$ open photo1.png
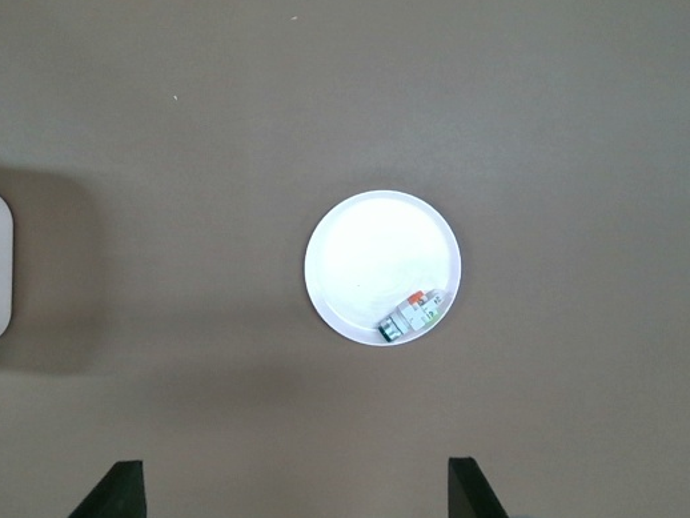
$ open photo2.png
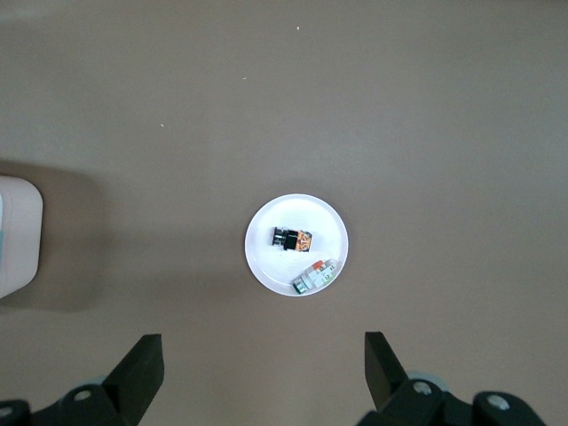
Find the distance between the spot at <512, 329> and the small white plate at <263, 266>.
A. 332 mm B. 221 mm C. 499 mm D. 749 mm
C
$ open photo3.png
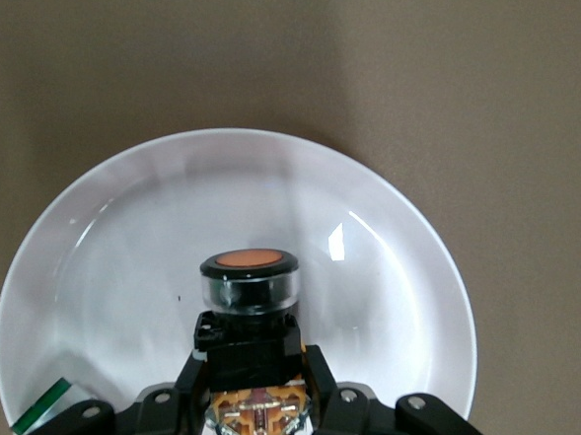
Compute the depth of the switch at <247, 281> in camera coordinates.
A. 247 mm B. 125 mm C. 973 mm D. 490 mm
B
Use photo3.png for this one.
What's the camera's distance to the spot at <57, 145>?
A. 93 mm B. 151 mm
B
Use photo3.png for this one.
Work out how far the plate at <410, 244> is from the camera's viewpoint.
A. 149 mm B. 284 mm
A
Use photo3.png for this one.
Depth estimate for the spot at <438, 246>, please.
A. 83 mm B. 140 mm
B
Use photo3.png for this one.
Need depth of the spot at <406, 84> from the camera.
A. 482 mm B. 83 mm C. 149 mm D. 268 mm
C
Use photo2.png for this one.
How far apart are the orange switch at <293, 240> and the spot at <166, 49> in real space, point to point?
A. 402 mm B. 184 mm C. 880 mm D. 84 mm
A
